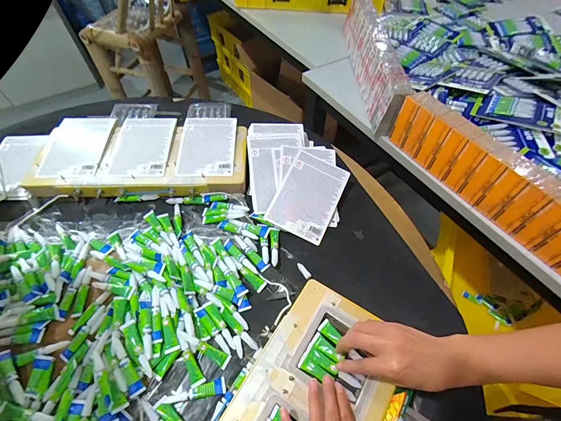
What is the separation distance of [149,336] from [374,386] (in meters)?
0.32

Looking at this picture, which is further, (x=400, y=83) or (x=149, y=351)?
(x=400, y=83)

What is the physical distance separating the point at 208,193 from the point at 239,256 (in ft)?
0.50

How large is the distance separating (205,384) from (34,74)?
89.20 inches

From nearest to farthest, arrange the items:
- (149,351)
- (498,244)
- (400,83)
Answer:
(149,351) → (498,244) → (400,83)

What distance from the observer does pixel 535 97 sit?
2.238ft

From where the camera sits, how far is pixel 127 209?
58.5 centimetres

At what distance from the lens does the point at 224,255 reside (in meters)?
0.51

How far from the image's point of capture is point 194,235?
54.3 centimetres

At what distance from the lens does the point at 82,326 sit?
43.6cm

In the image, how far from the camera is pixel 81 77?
1.96m

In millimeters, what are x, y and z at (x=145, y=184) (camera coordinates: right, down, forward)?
(-260, -51, 573)

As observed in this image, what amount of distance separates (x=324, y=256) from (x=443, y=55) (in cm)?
75.0

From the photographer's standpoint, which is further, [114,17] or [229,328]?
[114,17]

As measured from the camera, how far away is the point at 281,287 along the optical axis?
49.5 cm

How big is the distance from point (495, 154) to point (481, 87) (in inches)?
12.10

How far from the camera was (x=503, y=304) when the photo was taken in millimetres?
836

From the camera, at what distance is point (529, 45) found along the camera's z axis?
851 mm

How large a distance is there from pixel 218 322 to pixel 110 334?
15.4cm

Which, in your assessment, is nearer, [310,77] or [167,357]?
[167,357]

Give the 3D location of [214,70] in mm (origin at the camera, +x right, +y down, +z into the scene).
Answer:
(-478, -1019, 2160)

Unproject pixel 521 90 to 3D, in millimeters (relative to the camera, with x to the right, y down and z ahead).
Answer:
(569, -283, 702)

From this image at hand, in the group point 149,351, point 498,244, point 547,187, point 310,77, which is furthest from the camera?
point 310,77
